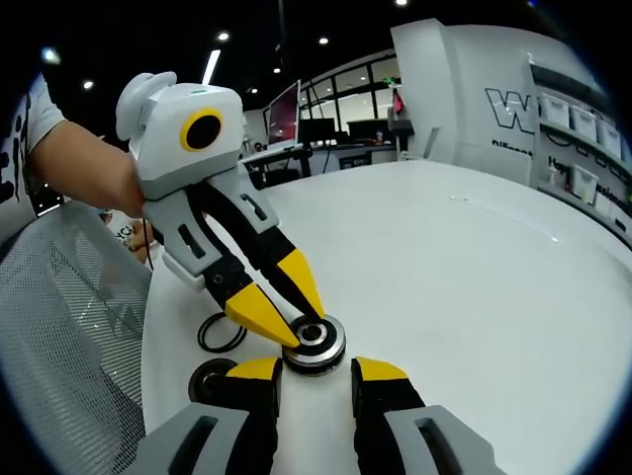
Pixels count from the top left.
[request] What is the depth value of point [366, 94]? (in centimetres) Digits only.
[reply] 295.5
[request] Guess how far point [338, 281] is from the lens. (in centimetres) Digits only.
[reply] 20.5
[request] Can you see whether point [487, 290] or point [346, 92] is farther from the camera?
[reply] point [346, 92]
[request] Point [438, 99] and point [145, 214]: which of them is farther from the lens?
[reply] point [438, 99]
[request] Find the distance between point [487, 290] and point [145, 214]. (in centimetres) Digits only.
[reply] 29.0
